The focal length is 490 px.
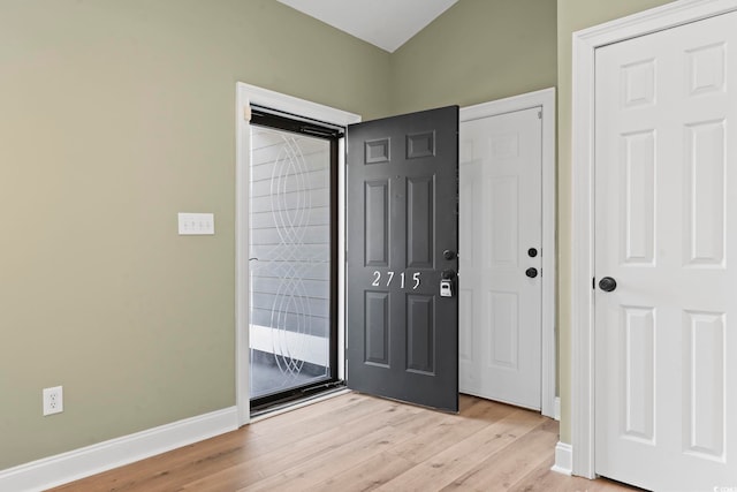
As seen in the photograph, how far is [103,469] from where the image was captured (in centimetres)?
247

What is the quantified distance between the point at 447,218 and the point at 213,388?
1822 millimetres

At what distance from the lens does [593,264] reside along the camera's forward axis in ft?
7.84

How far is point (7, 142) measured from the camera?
2213 millimetres

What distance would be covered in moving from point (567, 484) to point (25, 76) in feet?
10.3

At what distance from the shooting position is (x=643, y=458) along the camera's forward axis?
2246 millimetres

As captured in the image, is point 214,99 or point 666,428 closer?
point 666,428

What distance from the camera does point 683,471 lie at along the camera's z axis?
2.14 m

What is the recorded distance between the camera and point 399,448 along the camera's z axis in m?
2.71

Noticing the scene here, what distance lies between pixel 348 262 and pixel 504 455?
5.76ft

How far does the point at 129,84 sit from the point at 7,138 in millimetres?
649

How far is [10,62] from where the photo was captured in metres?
2.22

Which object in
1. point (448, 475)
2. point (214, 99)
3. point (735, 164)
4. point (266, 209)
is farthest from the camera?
point (266, 209)

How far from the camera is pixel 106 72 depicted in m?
2.52

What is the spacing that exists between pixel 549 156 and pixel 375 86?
157 cm

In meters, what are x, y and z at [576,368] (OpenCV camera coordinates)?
(1.02, 0.60, 2.41)

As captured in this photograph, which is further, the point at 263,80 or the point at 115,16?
the point at 263,80

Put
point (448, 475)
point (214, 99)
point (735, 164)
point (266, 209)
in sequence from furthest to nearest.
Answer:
1. point (266, 209)
2. point (214, 99)
3. point (448, 475)
4. point (735, 164)

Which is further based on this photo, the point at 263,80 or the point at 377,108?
the point at 377,108

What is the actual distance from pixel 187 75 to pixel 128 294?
4.21 feet

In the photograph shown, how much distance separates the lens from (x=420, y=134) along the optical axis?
3.39 m

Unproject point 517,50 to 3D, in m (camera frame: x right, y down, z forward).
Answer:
(1.05, -1.38, 3.46)

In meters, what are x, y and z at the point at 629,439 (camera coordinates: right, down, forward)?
(1.22, 0.90, 2.29)
